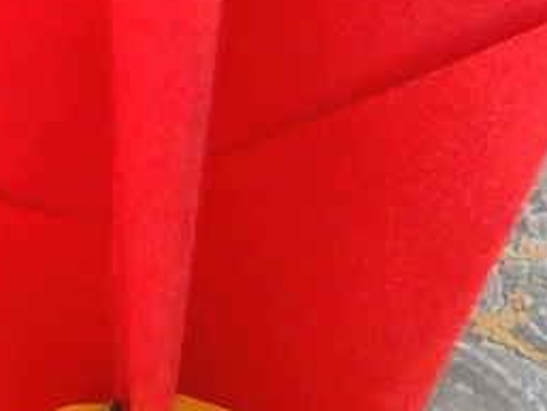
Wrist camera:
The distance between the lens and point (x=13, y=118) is 84 mm.
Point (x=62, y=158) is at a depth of 87 mm.
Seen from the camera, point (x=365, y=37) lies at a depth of 88 mm.
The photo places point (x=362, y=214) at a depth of 93 mm.
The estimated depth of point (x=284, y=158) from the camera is 90 mm.
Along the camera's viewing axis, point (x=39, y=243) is 88 mm out.
